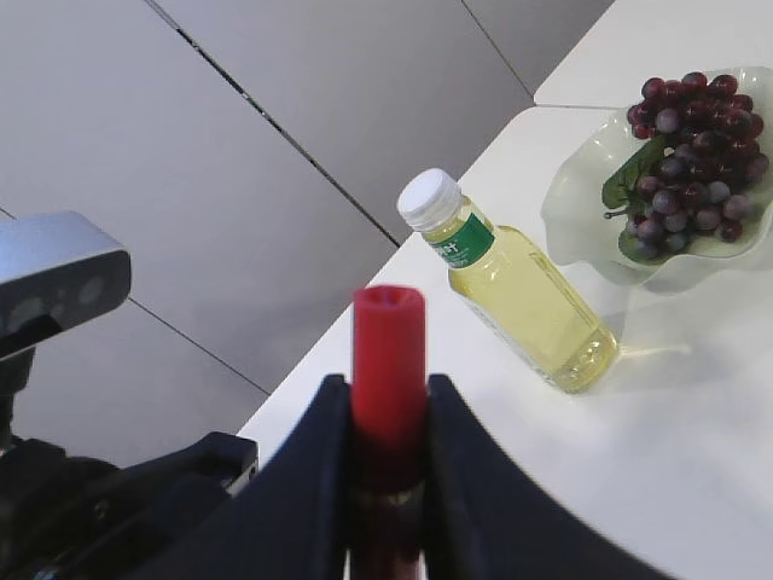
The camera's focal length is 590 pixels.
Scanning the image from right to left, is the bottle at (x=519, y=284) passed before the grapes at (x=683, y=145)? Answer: no
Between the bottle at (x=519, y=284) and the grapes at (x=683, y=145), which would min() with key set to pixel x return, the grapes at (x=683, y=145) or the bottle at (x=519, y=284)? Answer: the bottle
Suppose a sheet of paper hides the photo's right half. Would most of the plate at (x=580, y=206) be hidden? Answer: yes
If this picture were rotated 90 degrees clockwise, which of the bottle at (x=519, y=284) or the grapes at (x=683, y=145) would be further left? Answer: the bottle
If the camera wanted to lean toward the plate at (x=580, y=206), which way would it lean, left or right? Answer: right
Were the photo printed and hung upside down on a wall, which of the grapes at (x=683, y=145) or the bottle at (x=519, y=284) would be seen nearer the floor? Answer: the grapes
